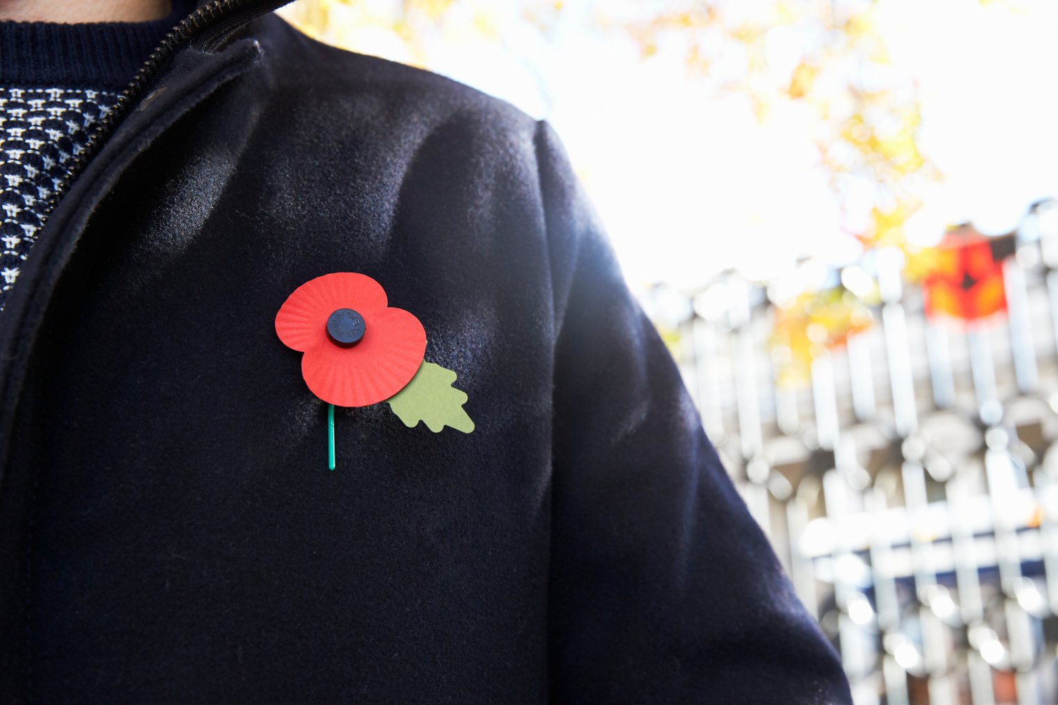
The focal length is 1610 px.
The range from the camera to the green poppy stem seen at x=330, y=436 is 25.6 inches.
From the image, the width of the red poppy pin seen at x=366, y=354 is estimated at 2.8 inches.
Width-wise, the green paper leaf seen at x=432, y=401 comes in at 1.0 inches.
